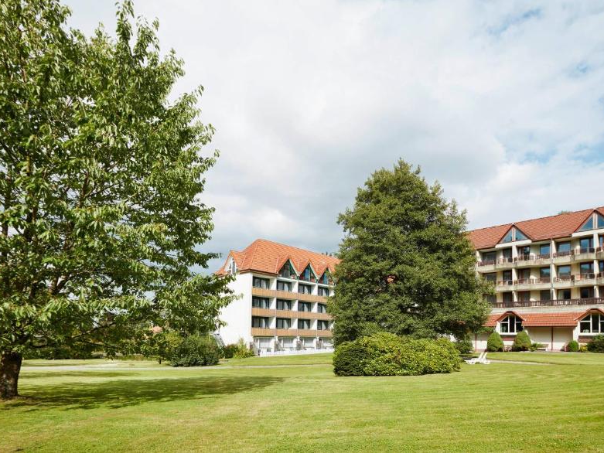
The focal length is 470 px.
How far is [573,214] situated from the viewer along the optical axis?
190ft

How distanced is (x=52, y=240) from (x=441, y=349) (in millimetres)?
19737

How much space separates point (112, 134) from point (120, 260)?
137 inches

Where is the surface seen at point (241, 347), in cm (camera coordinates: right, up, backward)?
(-673, -1369, -5430)

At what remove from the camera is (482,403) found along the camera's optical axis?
13042 mm

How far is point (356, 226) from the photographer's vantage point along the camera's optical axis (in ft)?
120

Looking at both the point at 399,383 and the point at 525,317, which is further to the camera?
the point at 525,317

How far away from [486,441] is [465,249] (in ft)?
93.5

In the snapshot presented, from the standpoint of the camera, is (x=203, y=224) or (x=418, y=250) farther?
(x=418, y=250)

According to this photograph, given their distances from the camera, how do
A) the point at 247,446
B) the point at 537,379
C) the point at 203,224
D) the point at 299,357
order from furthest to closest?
the point at 299,357 > the point at 537,379 > the point at 203,224 > the point at 247,446

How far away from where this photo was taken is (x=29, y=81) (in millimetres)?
13075

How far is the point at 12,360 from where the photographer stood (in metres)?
15.5

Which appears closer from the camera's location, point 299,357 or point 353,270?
point 353,270

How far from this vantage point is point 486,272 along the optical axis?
64366 millimetres

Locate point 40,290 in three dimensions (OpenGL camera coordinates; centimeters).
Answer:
(-790, -194, -1508)

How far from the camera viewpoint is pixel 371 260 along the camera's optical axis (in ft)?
112

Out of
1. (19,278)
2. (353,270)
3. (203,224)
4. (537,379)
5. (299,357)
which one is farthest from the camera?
(299,357)

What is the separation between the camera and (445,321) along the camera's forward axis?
3336 cm

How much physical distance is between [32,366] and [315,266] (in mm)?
45178

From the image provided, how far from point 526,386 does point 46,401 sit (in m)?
16.3

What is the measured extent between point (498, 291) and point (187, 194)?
189ft

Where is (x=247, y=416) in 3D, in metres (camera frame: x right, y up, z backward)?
(-1.39, -4.88, -12.35)

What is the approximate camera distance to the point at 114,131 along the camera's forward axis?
13407 mm
